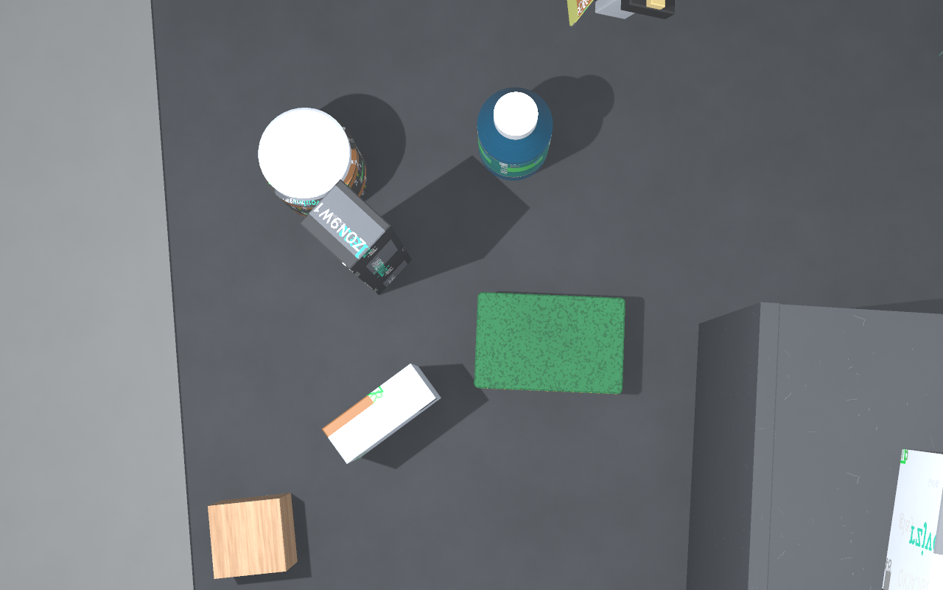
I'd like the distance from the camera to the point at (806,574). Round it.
about 72 centimeters
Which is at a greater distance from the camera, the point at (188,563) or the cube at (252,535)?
the point at (188,563)
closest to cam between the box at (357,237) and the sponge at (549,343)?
the box
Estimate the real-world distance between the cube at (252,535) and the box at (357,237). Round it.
about 26 centimeters
